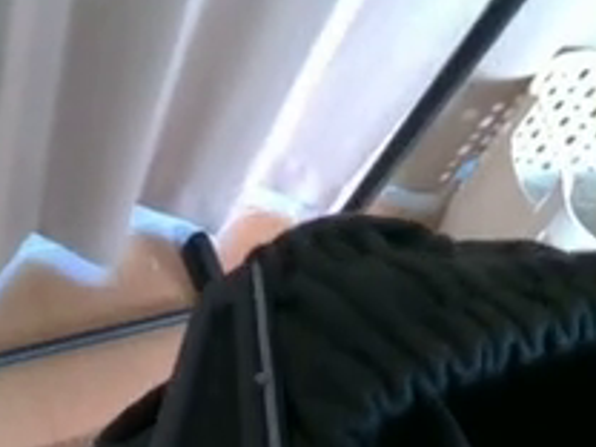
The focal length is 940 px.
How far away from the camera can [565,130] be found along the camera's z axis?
157.7cm

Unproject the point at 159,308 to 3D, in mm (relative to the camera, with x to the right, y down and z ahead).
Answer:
(-200, 123, 1331)

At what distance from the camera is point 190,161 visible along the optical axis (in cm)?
127.9

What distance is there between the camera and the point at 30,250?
1301 mm

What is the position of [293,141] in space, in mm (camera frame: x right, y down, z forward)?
(-9, -113, 1377)

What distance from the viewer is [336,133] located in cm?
134.7

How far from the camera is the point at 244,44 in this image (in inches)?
42.93

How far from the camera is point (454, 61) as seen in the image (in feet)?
2.635

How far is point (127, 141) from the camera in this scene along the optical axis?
3.609 ft

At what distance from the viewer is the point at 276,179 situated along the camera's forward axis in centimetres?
145.0

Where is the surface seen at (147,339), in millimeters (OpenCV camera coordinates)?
(-212, 164, 1298)

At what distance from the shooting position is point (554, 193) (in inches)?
48.64
